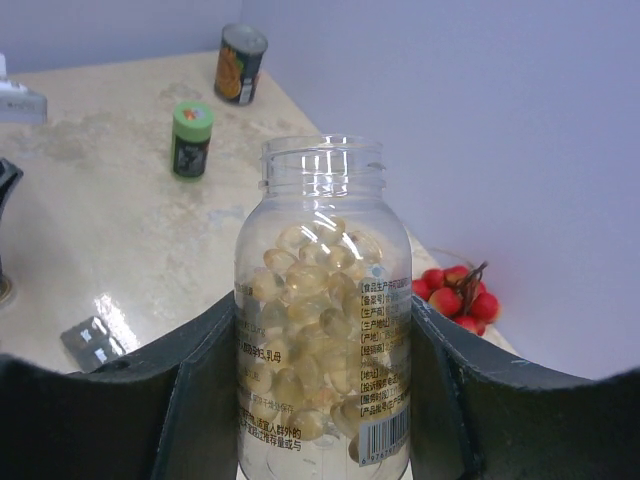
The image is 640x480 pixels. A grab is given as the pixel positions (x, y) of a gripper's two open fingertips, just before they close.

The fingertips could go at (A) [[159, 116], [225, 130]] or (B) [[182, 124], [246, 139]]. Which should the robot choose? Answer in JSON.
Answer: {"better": "A", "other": "finger_hits_object"}

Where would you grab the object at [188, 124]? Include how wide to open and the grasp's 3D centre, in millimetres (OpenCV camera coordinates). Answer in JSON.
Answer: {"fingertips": [[163, 127], [218, 137]], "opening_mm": 70, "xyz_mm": [-182, -152, 523]}

